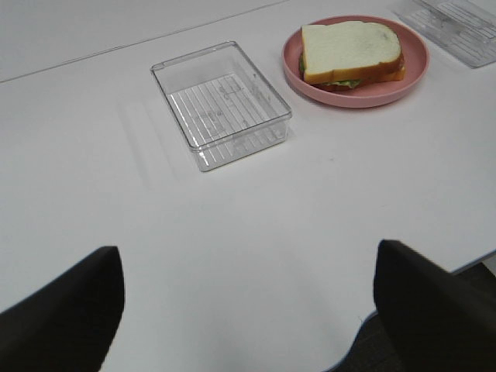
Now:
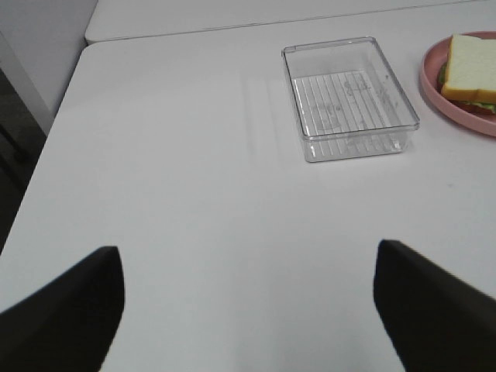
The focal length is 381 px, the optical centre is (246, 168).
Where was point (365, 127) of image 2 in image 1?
[247, 125]
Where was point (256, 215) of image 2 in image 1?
[164, 238]
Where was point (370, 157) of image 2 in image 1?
[259, 152]
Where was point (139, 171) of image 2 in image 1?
[24, 229]
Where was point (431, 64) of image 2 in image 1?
[290, 56]
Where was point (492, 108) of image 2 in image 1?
[348, 83]
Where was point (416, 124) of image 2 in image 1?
[289, 112]
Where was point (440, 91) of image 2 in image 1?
[303, 78]
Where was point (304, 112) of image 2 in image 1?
[188, 125]
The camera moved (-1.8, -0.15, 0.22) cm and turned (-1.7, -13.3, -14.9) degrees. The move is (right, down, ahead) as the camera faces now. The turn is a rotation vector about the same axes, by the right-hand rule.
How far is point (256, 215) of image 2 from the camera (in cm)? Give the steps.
In image 1: (164, 238)
Lens distortion: small
Corrected for the turn = (164, 238) rotated by (1.7, 13.3, 14.9) degrees = (240, 213)
Parallax in x = 240 - 256 = -16 px
Pixels from centre = 240 - 246 = -6 px
Depth = (focal length · move right - pixels from centre · move ahead) / parallax = (381 · (-1.8) - (-6) · 0.22) / (-16) = (-685.8 - (-1.32)) / (-16) = -684.48 / (-16) = 42.8 cm
